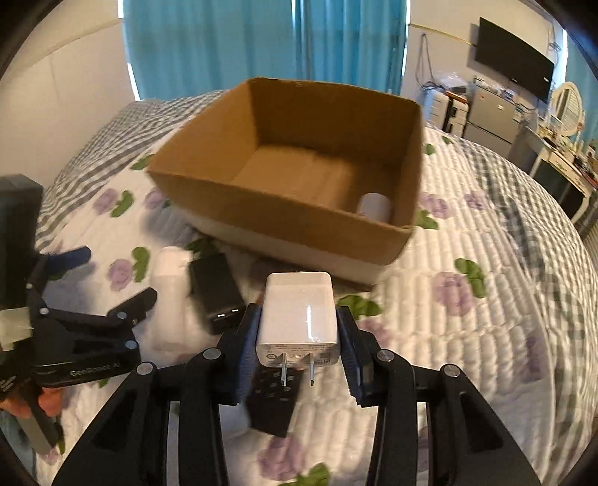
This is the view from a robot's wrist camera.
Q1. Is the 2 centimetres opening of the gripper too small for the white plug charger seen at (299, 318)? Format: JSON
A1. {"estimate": true}

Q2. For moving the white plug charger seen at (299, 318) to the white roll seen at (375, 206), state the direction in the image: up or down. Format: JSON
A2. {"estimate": "up"}

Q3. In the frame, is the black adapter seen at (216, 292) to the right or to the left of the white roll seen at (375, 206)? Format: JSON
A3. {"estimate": "left"}

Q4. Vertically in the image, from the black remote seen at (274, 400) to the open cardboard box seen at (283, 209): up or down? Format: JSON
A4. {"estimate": "up"}

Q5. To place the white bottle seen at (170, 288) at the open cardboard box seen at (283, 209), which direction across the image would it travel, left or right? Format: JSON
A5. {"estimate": "right"}

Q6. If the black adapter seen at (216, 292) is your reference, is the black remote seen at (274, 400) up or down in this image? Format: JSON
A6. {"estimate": "down"}

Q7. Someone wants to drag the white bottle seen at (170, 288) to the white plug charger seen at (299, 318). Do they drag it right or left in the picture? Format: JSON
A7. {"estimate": "right"}

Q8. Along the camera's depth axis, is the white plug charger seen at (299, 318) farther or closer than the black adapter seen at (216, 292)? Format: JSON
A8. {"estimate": "closer"}

